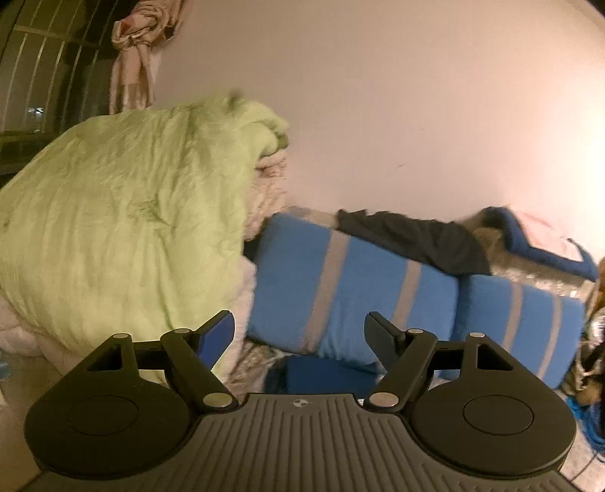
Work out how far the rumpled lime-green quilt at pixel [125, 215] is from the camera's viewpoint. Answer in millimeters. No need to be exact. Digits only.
314
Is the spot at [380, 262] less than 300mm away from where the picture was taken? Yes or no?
No
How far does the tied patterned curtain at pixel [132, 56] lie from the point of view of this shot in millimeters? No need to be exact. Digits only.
693
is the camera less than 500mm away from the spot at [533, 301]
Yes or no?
No
